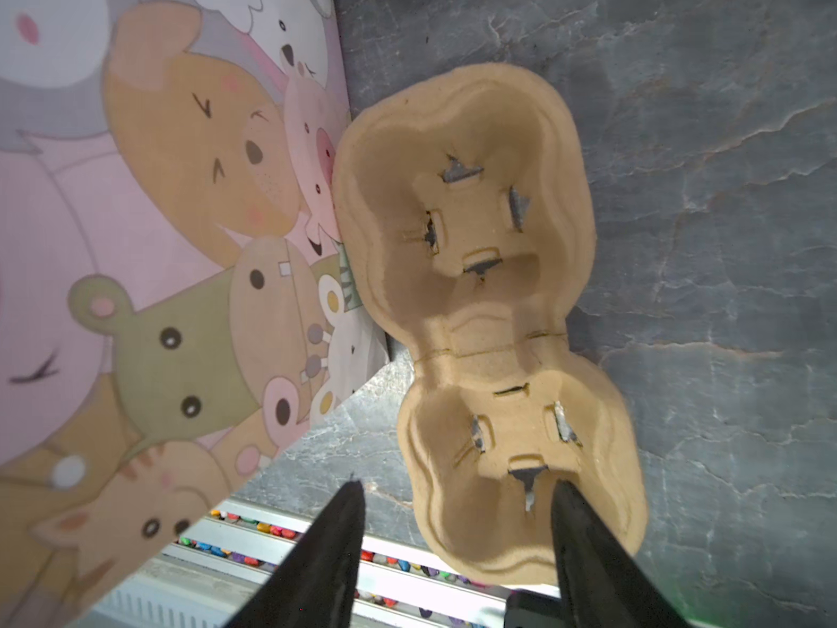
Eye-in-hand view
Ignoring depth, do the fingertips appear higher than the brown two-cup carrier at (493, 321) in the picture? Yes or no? No.
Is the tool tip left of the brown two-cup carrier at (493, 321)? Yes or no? Yes
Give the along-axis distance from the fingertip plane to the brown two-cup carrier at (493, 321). About 7.2 cm.
